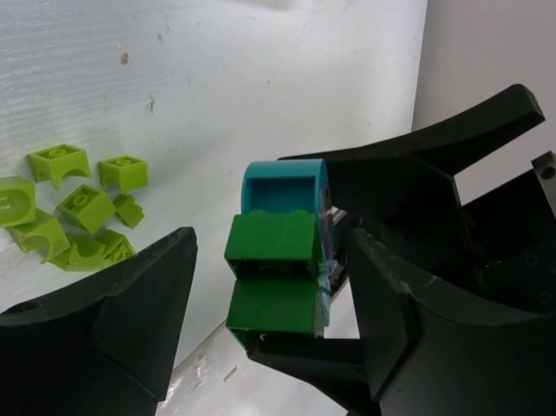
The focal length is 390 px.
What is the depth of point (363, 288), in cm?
12.2
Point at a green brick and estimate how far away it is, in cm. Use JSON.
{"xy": [4, 202], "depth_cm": 14.5}
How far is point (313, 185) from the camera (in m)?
0.16
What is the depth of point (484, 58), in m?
0.63
